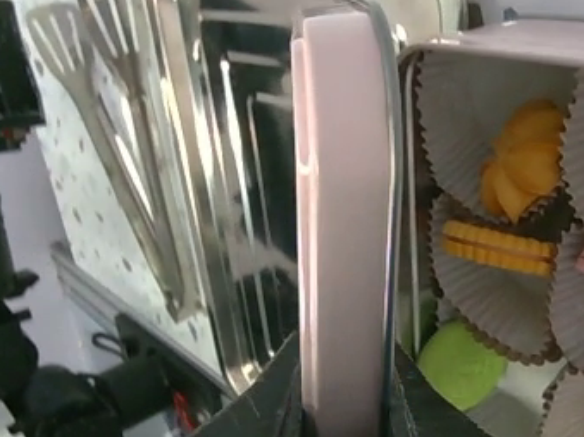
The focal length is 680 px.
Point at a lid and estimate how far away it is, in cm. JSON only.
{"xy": [348, 129], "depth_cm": 8.6}
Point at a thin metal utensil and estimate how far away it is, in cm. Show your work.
Position in the image: (57, 33)
Opposite edges: (47, 6), (172, 315)
Span in the image = √((172 − 47)² + (315 − 6)²) = 333 px
Physical span ≈ 28.4 cm
Depth = focal length × physical span / span in the image = 680 × 28.4 / 333 = 58.0 cm
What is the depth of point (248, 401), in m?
0.102
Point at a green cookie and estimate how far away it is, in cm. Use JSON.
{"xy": [464, 370], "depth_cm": 29.2}
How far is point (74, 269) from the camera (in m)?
0.818
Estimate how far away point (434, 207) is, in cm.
26.3
